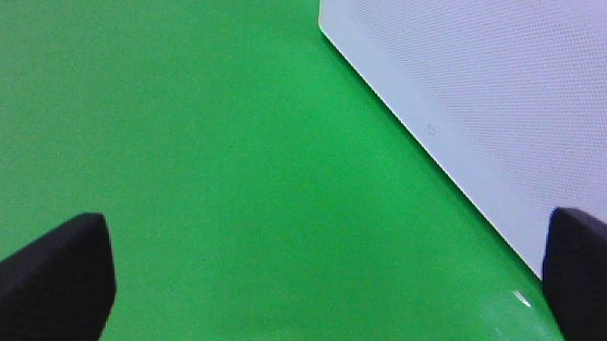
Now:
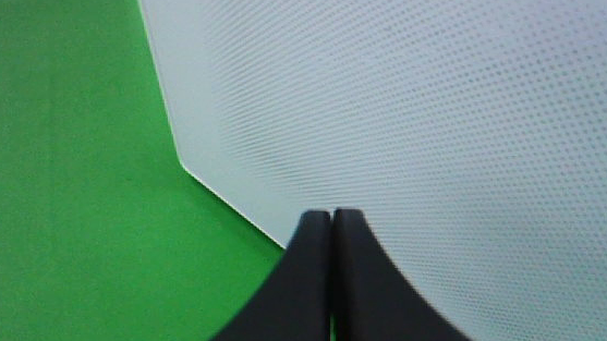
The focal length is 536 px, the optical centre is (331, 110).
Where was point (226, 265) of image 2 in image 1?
[329, 84]
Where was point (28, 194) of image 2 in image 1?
[230, 20]
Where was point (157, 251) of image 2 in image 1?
[294, 67]
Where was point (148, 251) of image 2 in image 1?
[289, 65]
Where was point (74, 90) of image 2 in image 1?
out of view
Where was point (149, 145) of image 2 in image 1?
[302, 15]
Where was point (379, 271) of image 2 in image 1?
on the gripper
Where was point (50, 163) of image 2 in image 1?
[244, 9]
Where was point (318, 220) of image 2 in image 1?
on the gripper
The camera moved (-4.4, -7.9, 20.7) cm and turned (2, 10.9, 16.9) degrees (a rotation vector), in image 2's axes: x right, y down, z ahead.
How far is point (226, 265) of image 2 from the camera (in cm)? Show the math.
Match in image 1: (329, 84)
Lens distortion: small
With the camera's turn undone = (329, 84) rotated by (-2, -10.9, -16.9) degrees = (222, 119)
Shift in y = 119 - 265 = -146 px
Pixels from centre = 119 - 110 = 9 px
Depth = (focal length * move down - pixels from centre * move ahead) / shift = (536 * (-7.9) - 9 * 20.7) / (-146) = (-4234.4 - 186.3) / (-146) = -4420.7 / (-146) = 30.3 cm
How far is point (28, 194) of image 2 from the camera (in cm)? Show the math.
Match in image 1: (230, 20)
Lens distortion: small
With the camera's turn undone = (230, 20) rotated by (-2, -10.9, -16.9) degrees = (100, 85)
Shift in y = 85 - 194 = -109 px
Pixels from centre = 85 - 110 = -25 px
Depth = (focal length * move down - pixels from centre * move ahead) / shift = (536 * (-7.9) - (-25) * 20.7) / (-109) = (-4234.4 - (-517.5)) / (-109) = -3716.9 / (-109) = 34.1 cm
